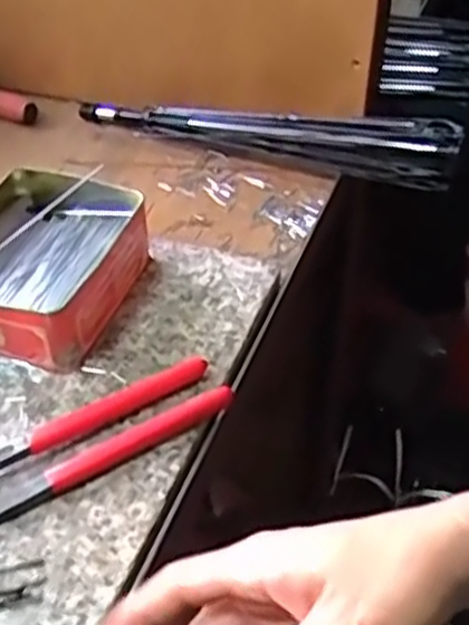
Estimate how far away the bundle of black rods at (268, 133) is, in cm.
63.8
